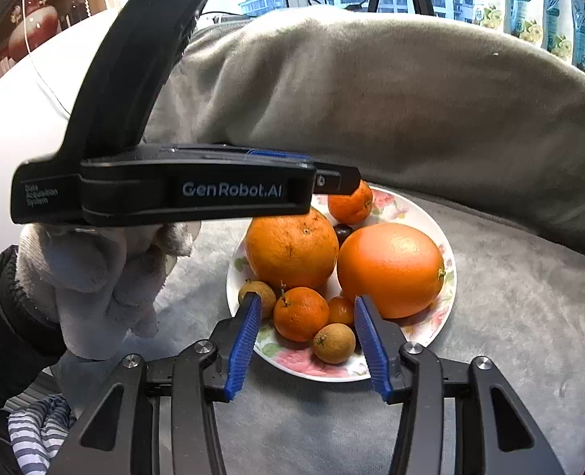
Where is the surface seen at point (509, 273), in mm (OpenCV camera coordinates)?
(200, 34, 164)

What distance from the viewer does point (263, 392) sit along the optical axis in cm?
15.3

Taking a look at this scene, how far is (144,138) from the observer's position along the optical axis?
0.407m

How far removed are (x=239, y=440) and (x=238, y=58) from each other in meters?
0.375

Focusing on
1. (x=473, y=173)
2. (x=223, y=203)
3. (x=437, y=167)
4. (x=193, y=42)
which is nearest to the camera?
(x=223, y=203)

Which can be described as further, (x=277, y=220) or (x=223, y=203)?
(x=277, y=220)

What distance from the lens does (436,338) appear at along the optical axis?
152 mm

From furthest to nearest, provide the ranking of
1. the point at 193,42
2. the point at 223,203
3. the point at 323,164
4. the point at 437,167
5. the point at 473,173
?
1. the point at 193,42
2. the point at 437,167
3. the point at 473,173
4. the point at 323,164
5. the point at 223,203

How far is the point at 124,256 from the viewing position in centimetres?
8.3

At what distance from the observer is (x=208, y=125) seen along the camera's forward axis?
1.091ft

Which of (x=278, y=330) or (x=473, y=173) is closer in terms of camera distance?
(x=278, y=330)

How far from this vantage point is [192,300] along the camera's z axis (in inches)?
8.64

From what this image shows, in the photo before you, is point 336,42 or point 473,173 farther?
point 473,173

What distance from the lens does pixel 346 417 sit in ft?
0.430

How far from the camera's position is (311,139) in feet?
0.920

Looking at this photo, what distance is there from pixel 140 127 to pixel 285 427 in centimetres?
18.6

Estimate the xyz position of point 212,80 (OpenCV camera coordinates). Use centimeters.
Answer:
(-11.3, -21.5, 28.1)

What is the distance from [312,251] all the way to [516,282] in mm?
194

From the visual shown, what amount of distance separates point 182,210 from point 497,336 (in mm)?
222

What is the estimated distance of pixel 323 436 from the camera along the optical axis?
0.409 ft

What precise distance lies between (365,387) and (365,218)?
0.138m

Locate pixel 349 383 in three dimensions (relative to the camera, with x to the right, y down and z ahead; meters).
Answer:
(0.038, 0.101, 0.147)

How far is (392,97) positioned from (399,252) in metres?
0.150
